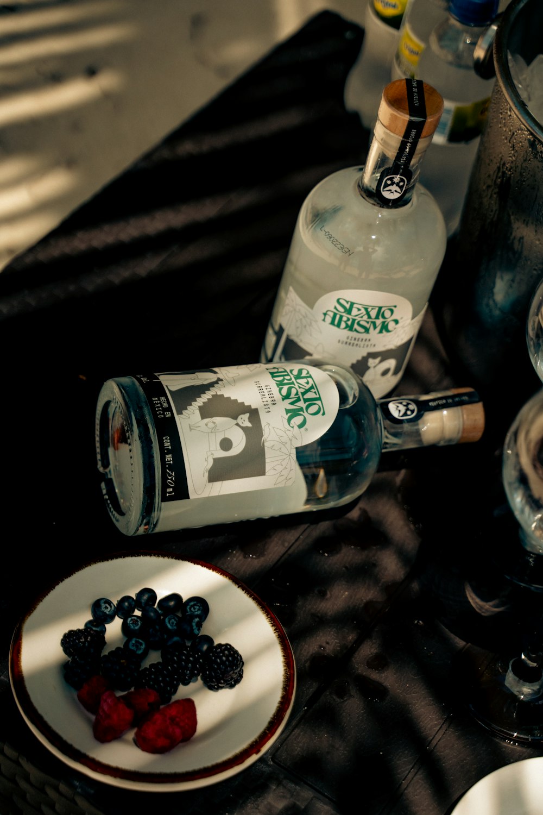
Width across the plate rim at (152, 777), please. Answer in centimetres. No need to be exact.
15 centimetres

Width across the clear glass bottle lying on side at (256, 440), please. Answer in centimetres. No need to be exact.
9 centimetres

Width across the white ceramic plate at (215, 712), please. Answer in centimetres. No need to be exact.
16 centimetres

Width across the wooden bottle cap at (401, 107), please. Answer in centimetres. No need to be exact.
4 centimetres

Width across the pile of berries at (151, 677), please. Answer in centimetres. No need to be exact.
9 centimetres

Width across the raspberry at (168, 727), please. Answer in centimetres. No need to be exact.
2 centimetres

